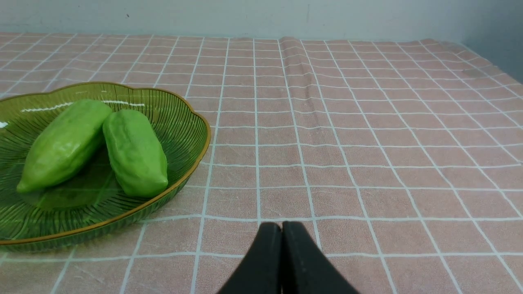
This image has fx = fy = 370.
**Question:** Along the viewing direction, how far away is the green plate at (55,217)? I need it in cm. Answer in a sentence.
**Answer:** The distance between the lens and the green plate at (55,217) is 31.3 cm.

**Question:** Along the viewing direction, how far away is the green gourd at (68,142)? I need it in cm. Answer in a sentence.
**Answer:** The distance between the lens and the green gourd at (68,142) is 32.4 cm.

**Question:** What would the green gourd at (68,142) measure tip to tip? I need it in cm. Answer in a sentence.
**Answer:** The longest visible dimension of the green gourd at (68,142) is 11.0 cm.

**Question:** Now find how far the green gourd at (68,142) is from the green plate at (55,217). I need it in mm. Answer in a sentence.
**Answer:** The real-world distance between the green plate at (55,217) and the green gourd at (68,142) is approximately 65 mm.

